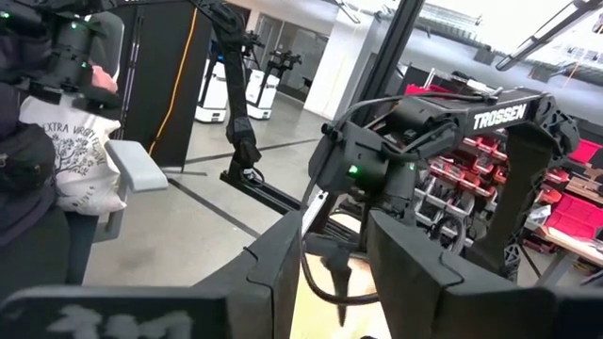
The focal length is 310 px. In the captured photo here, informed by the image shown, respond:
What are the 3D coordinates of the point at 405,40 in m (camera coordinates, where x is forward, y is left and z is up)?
(0.560, -0.190, 0.244)

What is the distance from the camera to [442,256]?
2.74 inches

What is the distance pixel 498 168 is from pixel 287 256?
213.9 centimetres

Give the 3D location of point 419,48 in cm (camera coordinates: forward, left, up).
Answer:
(447.7, -173.3, 182.5)

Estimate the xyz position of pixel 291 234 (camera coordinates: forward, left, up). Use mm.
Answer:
(84, 3, -17)

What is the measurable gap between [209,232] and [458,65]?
4.14 metres

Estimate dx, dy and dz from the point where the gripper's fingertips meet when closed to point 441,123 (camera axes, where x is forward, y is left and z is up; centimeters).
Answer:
(22.6, -14.3, 7.1)

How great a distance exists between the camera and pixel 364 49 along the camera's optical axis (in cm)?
491.9

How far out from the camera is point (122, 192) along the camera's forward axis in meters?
0.80

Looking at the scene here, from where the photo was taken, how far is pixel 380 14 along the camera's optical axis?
4714 millimetres

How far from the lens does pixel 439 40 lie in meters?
4.37

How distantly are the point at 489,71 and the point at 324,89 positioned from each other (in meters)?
2.45

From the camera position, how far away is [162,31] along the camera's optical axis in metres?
1.97

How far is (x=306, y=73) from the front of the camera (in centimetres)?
524.6

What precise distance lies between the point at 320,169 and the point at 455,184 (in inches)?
74.65

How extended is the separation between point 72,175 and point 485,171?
202.7 cm

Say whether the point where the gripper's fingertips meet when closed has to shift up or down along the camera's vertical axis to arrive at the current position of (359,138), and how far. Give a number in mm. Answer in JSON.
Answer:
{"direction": "up", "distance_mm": 53}

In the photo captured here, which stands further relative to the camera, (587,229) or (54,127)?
(587,229)

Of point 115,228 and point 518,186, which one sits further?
point 115,228

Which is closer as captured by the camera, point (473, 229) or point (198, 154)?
point (473, 229)

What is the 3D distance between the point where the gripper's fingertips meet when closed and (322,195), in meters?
0.53

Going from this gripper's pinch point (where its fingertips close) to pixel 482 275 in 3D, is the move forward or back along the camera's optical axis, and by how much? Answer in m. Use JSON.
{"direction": "back", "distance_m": 0.048}

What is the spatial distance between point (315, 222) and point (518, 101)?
414 millimetres

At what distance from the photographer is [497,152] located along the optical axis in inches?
70.84

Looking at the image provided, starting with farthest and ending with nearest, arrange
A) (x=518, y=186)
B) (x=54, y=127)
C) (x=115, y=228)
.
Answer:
(x=115, y=228) → (x=54, y=127) → (x=518, y=186)

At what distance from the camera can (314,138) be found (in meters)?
4.59

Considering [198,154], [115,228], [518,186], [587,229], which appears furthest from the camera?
[198,154]
